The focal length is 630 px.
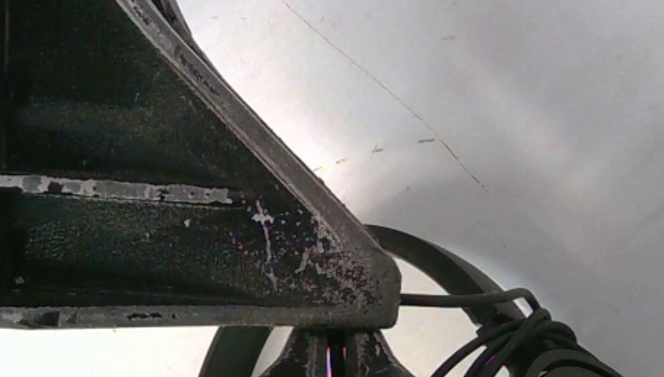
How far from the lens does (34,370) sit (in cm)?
30.8

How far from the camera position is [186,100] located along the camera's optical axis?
0.11m

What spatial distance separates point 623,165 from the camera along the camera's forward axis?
18.9 cm

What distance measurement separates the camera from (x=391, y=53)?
0.24 m

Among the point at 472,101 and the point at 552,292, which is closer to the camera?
the point at 552,292

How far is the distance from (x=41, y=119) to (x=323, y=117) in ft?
0.49

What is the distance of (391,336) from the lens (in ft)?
0.70

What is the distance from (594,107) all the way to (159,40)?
0.14 meters

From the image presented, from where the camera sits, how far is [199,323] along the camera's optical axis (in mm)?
112

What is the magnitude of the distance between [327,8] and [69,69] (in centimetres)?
16.9

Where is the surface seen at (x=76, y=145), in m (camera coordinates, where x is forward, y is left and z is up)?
(0.109, 0.044, 0.007)

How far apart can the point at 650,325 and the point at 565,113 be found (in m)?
0.07

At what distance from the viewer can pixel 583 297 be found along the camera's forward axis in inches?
7.33

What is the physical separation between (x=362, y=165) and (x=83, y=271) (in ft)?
0.46

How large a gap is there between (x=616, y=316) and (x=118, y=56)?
15.1 centimetres

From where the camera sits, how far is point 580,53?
8.05 inches

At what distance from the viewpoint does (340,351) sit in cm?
12.3

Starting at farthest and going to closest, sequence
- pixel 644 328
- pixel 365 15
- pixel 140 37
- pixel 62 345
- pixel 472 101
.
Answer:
pixel 62 345, pixel 365 15, pixel 472 101, pixel 644 328, pixel 140 37

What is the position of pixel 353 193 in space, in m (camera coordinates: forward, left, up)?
(0.236, -0.008, -0.002)

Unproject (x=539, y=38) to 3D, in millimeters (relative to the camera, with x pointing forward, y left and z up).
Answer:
(212, -69, 49)

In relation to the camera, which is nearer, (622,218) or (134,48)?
(134,48)

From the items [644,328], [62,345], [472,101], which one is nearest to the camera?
[644,328]

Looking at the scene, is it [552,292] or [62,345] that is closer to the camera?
[552,292]
